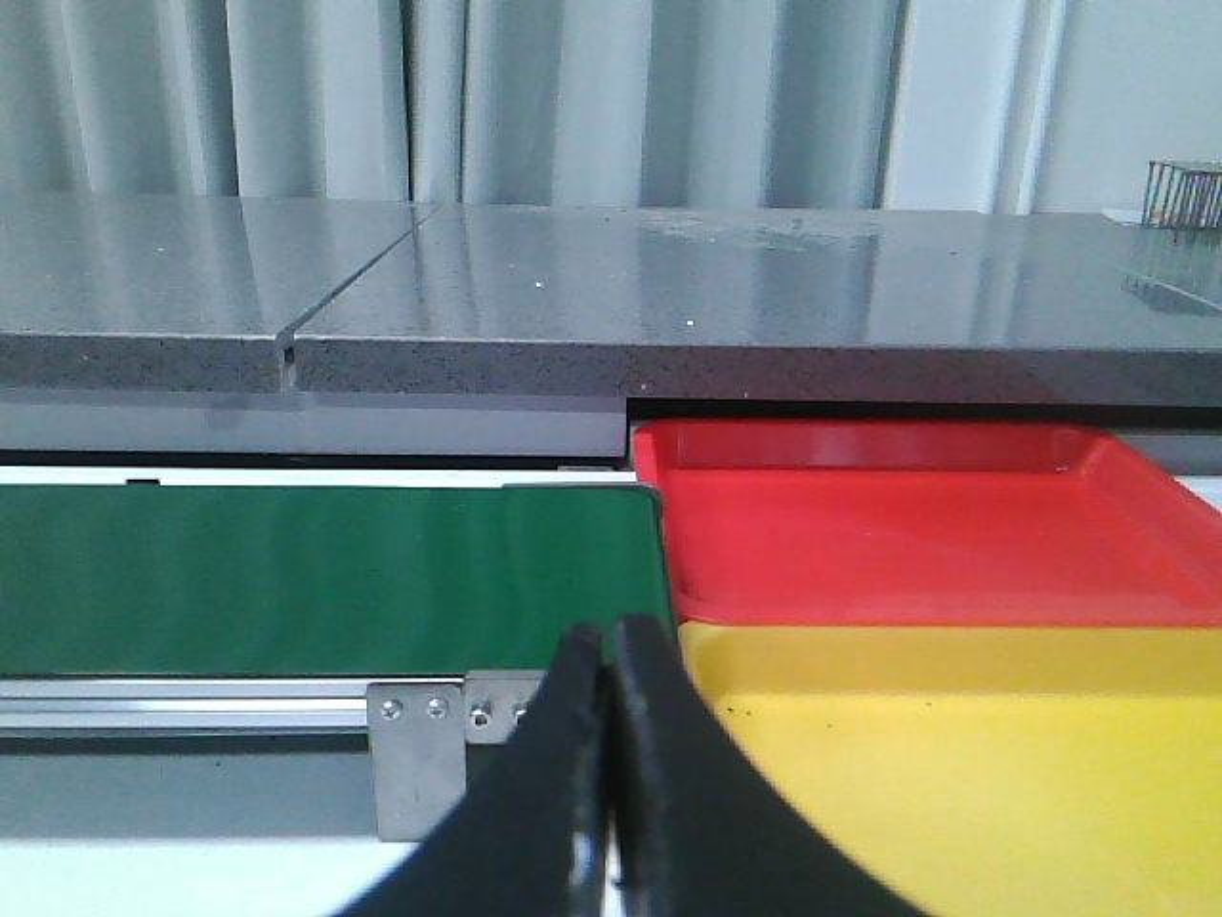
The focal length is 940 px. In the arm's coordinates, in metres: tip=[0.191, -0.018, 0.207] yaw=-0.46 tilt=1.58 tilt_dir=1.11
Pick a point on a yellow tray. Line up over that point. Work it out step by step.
Yellow tray: pixel (1028, 772)
Where the gripper would land: below the image
Gap right in the image ~ 0.156 m
Gap up in the image ~ 0.213 m
Image right, in the arm's axes = (cos(yaw), sin(yaw)) = (cos(-0.46), sin(-0.46)) = (0.896, -0.444)
Image up, in the arm's axes = (-sin(yaw), cos(yaw)) = (0.444, 0.896)
Move = gap right * image right + gap up * image up = 0.156 * (0.896, -0.444) + 0.213 * (0.444, 0.896) = (0.234, 0.122) m
Target = tip + move = (0.191, -0.018) + (0.234, 0.122) = (0.425, 0.104) m
Distance to move = sqrt(0.234**2 + 0.122**2) = 0.264 m
Lined up before the move (within 0.02 m)? 0.264 >= 0.02, so no
